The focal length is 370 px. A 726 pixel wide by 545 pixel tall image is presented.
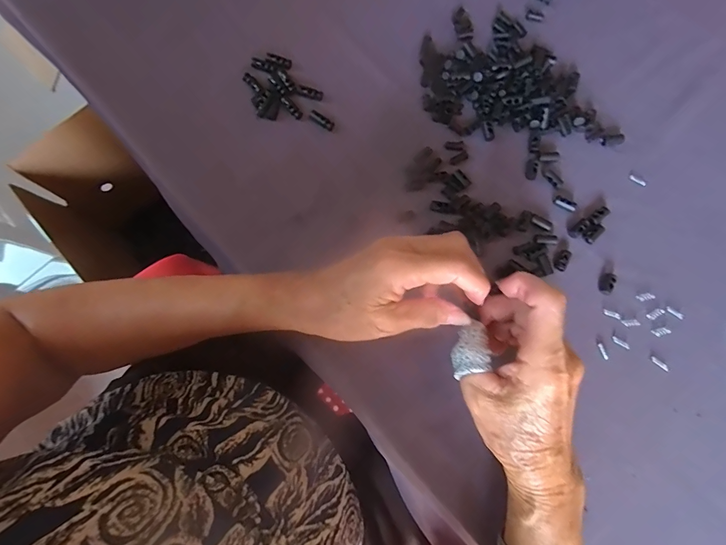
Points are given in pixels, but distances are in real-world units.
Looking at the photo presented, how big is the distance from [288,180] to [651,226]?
0.34 metres

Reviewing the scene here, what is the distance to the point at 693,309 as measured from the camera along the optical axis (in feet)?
1.07

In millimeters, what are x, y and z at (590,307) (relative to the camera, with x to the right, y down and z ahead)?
(199, 31, 326)

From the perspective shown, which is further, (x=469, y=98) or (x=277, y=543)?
(x=469, y=98)

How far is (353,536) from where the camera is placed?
12.97 inches

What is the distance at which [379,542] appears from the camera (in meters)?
0.38

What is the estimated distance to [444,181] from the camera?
348 millimetres

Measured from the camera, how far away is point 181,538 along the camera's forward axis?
0.726ft

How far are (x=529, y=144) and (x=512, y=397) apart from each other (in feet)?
0.79

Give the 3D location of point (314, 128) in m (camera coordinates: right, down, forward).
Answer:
(-0.047, -0.138, 0.359)

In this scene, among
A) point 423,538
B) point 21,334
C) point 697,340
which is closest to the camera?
point 21,334

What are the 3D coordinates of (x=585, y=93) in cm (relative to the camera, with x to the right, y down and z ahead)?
(21.7, -17.5, 36.5)

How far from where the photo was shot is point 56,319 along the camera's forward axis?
0.27 m

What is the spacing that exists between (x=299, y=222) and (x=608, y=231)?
28.1 cm

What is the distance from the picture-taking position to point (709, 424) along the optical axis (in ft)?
1.01

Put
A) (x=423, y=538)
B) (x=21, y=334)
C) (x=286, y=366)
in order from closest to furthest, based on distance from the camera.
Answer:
(x=21, y=334), (x=423, y=538), (x=286, y=366)

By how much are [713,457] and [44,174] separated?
95.0 centimetres

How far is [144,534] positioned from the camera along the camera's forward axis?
0.21 m

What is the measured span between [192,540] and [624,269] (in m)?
0.39

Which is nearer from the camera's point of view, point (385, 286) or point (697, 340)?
point (385, 286)

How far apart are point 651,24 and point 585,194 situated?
20.9 centimetres

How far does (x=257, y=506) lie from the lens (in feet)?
0.90
